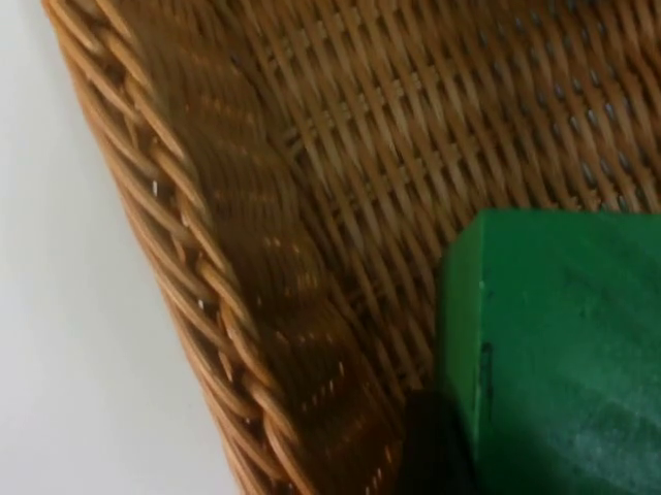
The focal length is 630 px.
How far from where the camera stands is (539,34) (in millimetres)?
184

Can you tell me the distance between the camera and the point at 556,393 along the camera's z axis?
87mm

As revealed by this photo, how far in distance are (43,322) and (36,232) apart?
0.086 ft

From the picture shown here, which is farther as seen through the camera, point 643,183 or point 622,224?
point 643,183

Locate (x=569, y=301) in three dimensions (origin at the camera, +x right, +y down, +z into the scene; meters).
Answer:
(0.033, 0.006, 0.089)

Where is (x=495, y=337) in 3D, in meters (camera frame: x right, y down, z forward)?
(0.023, 0.011, 0.090)

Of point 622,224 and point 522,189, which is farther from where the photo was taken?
point 522,189

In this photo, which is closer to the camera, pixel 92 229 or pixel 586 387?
pixel 586 387

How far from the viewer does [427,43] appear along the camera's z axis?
0.604ft

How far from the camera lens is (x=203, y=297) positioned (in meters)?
0.124

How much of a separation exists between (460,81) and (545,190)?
0.130ft

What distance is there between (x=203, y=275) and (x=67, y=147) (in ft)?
0.296

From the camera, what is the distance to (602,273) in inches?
3.52

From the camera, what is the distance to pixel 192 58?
0.544 ft

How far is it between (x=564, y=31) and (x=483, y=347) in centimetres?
13.0

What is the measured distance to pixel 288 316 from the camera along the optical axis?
6.02 inches

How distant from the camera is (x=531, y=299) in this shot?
0.090 m
